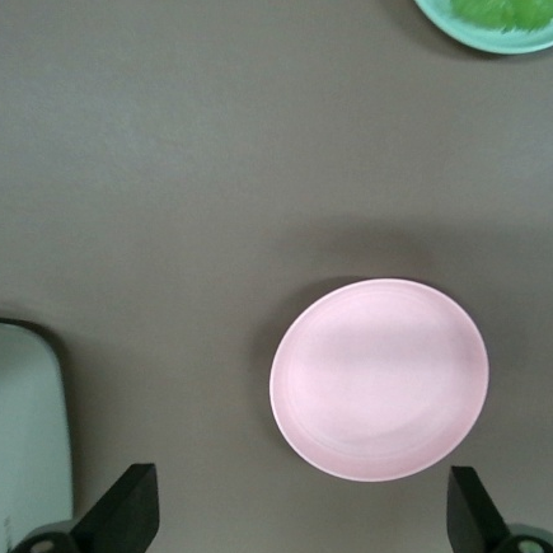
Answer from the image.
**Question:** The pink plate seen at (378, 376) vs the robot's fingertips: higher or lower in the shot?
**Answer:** In the shot, the pink plate seen at (378, 376) appears higher than the robot's fingertips.

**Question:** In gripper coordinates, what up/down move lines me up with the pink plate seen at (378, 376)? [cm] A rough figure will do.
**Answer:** The gripper should go 3 cm down.

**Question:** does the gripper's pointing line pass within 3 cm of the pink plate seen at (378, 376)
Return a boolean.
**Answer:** false

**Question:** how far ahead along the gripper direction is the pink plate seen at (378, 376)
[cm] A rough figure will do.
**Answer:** Looks like 30 cm.

